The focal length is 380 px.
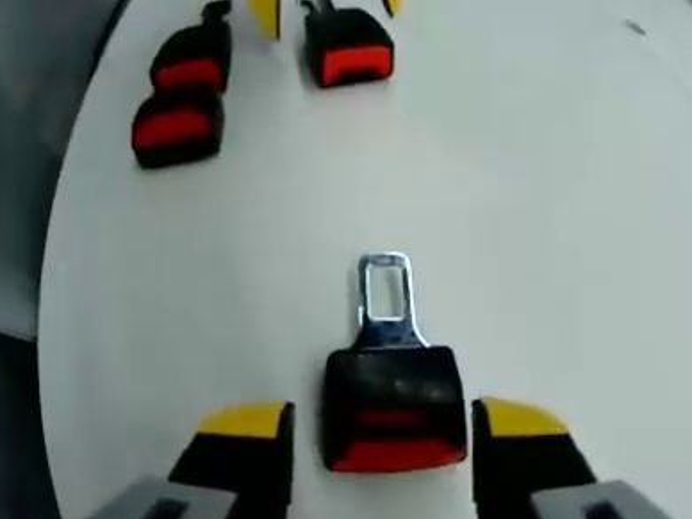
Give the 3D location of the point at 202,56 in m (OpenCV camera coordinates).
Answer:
(-0.090, -0.123, 0.195)

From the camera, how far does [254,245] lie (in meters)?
0.175

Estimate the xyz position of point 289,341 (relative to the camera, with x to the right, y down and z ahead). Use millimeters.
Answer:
(-24, 35, 156)

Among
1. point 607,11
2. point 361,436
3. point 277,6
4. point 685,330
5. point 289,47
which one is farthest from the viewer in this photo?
point 607,11

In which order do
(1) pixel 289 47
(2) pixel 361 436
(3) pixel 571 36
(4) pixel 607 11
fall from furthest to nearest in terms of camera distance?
(4) pixel 607 11, (3) pixel 571 36, (1) pixel 289 47, (2) pixel 361 436

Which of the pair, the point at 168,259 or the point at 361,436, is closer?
the point at 361,436

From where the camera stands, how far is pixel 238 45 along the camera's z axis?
248mm

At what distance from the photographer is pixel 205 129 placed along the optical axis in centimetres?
18.0

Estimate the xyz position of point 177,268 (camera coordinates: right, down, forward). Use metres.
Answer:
(-0.082, 0.005, 0.170)

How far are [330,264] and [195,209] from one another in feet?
0.255

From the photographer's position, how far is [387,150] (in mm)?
200

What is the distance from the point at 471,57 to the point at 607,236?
0.536ft

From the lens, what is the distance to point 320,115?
0.695 feet

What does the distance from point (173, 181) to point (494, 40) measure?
26.8 centimetres

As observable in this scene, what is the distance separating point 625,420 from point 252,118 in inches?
10.38

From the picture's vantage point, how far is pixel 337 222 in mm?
180

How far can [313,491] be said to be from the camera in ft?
0.426

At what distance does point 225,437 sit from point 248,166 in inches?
5.81

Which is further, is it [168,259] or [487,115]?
[487,115]

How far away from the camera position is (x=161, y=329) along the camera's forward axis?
15.7 cm

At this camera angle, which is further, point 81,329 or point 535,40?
point 535,40

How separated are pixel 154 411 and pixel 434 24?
32.9cm

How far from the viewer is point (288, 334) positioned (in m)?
0.158
